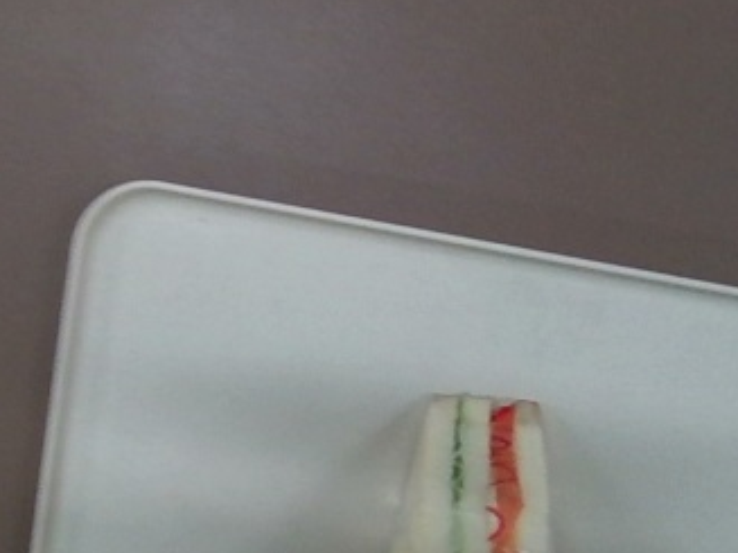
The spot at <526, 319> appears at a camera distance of thirty-nine centimetres.
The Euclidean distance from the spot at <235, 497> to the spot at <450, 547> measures eleven centimetres.
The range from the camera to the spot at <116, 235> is thirty-eight centimetres.
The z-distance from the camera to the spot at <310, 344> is thirty-nine centimetres.
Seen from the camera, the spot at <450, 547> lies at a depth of thirty-five centimetres.
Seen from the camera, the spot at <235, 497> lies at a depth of thirty-nine centimetres.
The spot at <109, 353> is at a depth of thirty-nine centimetres.
